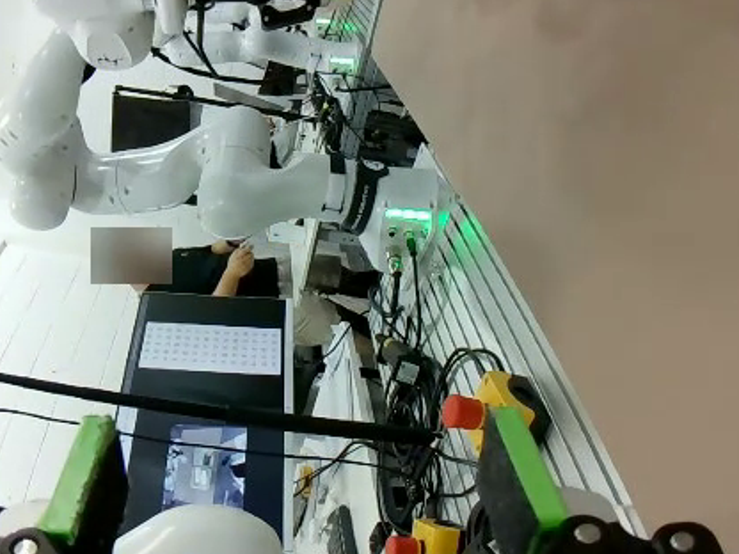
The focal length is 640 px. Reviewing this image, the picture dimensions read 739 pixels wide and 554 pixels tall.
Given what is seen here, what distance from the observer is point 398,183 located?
108.2cm

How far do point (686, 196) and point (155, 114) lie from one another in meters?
2.578

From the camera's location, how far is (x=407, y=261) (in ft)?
3.645

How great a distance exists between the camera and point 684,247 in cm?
30.9

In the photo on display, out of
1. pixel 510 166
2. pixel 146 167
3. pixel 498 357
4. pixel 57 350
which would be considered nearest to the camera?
pixel 510 166

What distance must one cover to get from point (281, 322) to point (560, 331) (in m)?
1.116

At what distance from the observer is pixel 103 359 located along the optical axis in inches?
131.17

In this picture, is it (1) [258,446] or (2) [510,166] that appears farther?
(1) [258,446]

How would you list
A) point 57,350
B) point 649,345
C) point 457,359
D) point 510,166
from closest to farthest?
point 649,345 < point 510,166 < point 457,359 < point 57,350

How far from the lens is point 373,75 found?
2096mm

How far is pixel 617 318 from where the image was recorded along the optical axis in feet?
1.174

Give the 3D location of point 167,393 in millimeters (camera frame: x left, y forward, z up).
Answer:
(417, 1277, -246)

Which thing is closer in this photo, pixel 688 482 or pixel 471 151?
pixel 688 482

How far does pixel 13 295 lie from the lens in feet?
11.295

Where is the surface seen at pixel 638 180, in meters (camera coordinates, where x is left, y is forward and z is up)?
(-0.161, 0.356, 0.056)

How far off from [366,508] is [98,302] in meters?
3.078

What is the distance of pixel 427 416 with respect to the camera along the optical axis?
3.152 ft

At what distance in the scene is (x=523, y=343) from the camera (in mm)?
750

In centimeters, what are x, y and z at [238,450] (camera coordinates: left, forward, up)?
(27.2, 130.4, -36.8)

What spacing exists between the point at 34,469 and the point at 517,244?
275.0 centimetres

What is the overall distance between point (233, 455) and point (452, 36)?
0.970 metres

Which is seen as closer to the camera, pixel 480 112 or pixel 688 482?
pixel 688 482
